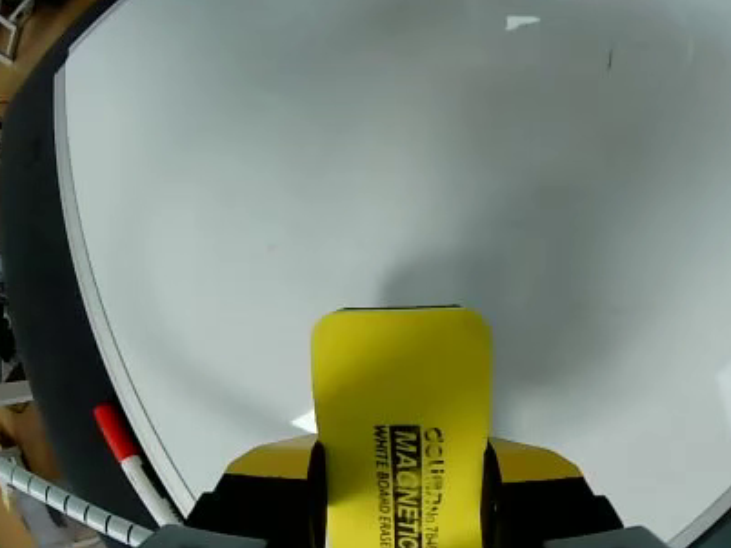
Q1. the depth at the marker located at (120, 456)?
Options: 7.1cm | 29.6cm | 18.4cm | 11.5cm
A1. 18.4cm

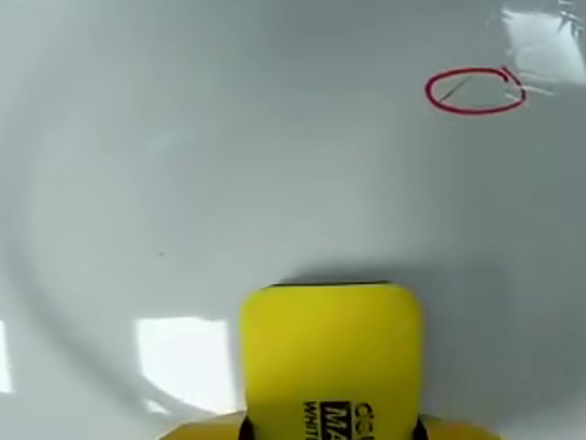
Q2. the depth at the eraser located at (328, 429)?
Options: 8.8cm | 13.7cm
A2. 8.8cm

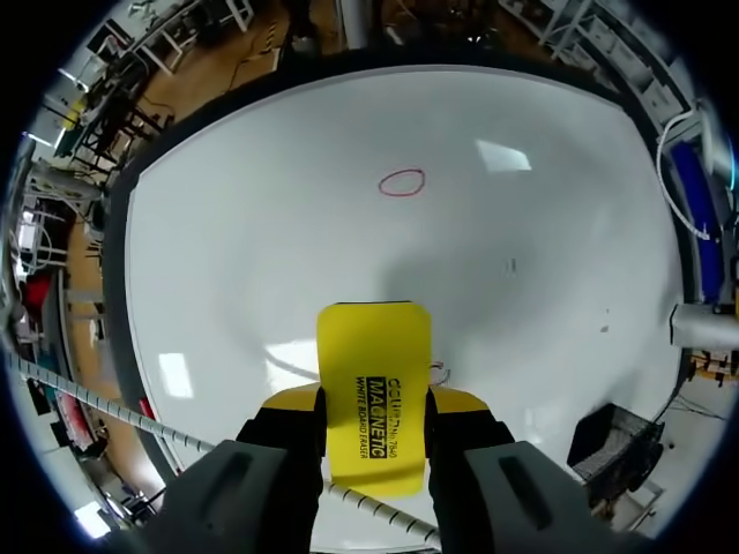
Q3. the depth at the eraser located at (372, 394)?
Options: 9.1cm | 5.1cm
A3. 9.1cm

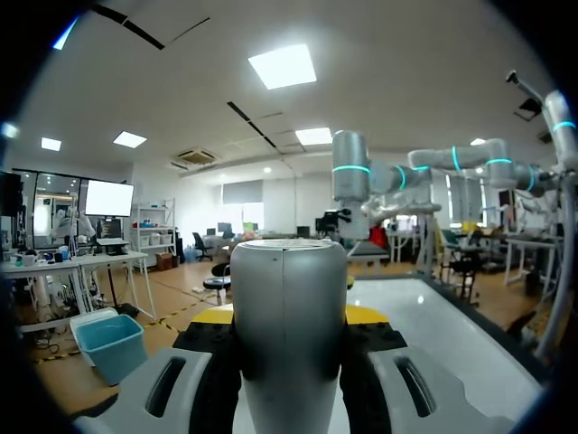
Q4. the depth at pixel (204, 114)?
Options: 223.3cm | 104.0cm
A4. 223.3cm

